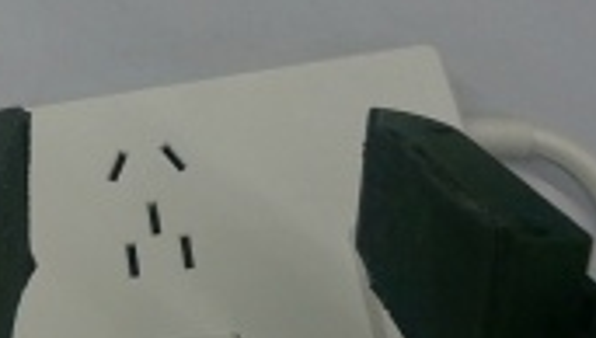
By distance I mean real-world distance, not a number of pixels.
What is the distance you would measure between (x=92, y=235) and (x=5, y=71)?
0.07 meters

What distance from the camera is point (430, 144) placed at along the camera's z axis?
9.4 centimetres

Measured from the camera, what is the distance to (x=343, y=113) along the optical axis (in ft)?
0.62

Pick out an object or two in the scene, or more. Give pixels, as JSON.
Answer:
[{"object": "cord", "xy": [594, 182]}]

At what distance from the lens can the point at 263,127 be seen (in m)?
0.19

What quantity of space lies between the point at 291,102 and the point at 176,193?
0.118 feet

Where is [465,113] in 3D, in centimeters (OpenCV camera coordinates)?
(4.4, -1.5, 21.9)

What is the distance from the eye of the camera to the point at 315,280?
176 millimetres

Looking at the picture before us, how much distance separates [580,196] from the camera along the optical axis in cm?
21.5

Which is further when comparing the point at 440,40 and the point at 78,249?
the point at 440,40

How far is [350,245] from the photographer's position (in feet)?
0.59

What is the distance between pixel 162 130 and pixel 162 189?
15mm

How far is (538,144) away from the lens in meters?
0.21

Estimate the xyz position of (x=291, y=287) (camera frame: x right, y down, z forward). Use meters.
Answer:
(-0.002, 0.026, 0.174)

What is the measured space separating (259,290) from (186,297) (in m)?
0.02

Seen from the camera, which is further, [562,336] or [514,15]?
[514,15]

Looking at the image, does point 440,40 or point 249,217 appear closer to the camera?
point 249,217

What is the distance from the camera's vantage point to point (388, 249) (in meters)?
0.10
